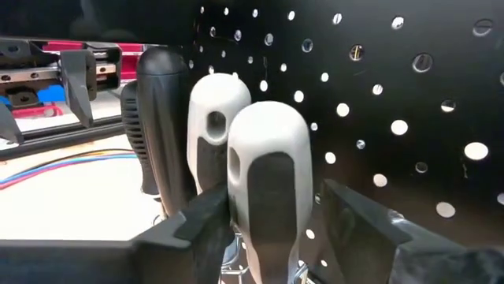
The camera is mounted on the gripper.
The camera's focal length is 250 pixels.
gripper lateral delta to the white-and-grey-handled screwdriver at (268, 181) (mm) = left by 6
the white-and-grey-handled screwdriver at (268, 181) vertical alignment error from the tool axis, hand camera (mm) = up by 15
